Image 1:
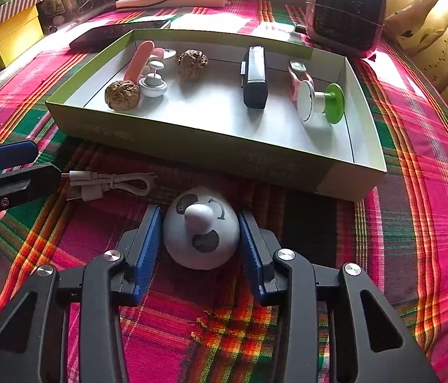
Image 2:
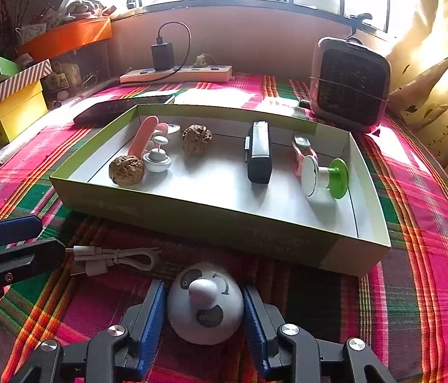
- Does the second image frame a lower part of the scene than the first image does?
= no
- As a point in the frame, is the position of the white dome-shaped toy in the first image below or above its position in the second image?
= above
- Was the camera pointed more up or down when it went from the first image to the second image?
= up
